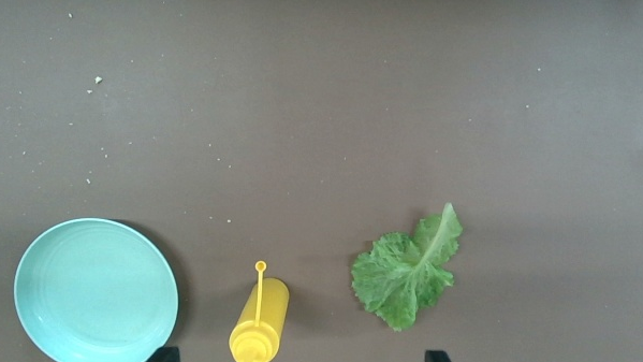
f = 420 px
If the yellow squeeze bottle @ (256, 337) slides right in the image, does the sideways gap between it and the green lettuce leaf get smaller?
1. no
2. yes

2. yes

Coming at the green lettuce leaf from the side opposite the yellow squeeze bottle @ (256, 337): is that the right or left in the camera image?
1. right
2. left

1. right

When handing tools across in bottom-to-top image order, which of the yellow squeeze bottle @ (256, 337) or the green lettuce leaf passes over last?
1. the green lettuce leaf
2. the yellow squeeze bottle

1. the green lettuce leaf

